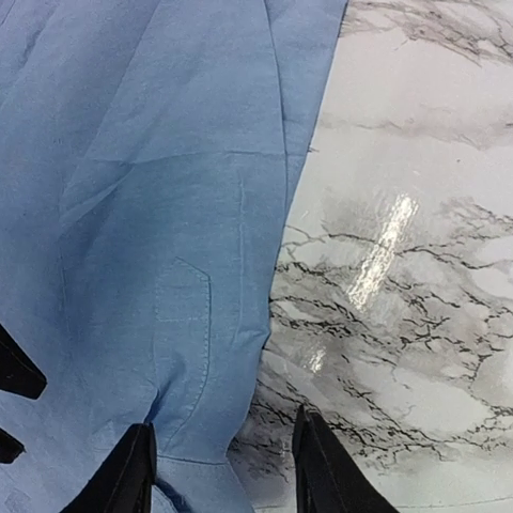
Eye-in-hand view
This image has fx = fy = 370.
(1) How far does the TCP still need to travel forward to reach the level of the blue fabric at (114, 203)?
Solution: approximately 14.6 cm
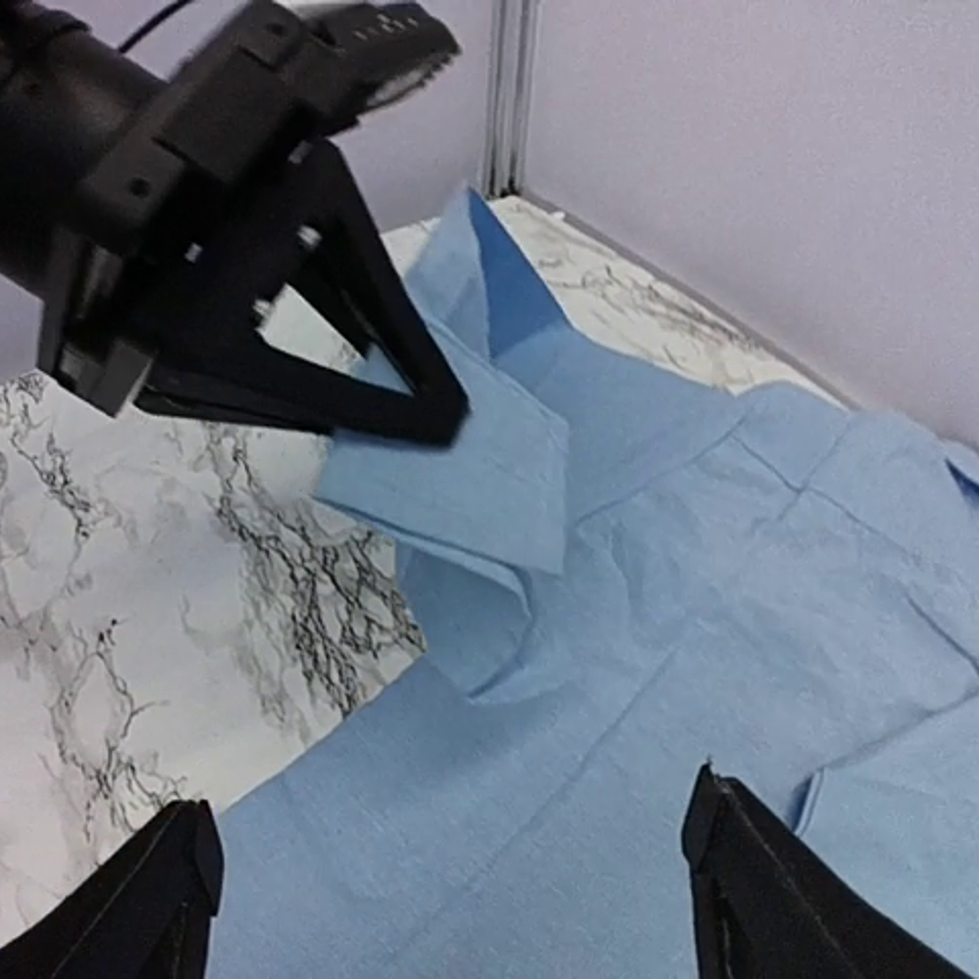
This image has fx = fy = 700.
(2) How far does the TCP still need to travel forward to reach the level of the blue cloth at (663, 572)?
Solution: approximately 22.4 cm
